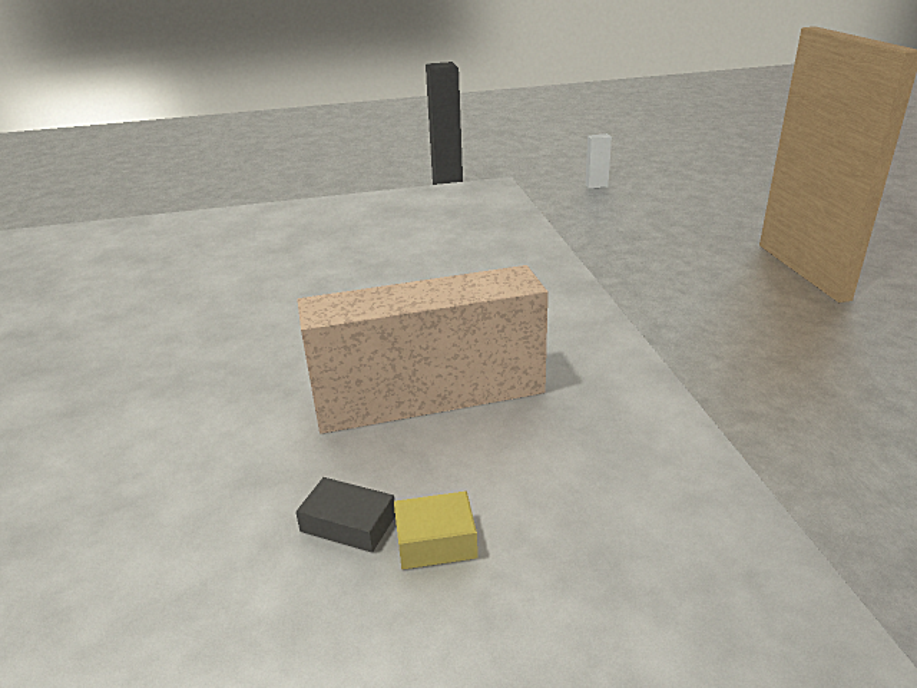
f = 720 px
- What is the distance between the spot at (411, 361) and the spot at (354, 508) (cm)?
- 12 centimetres
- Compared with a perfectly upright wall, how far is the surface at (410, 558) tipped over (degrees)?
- 0°
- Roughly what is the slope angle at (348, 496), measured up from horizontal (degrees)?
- 0°
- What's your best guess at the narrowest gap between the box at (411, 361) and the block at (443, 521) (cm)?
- 11 centimetres
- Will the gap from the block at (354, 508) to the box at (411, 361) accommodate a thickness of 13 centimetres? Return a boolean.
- false
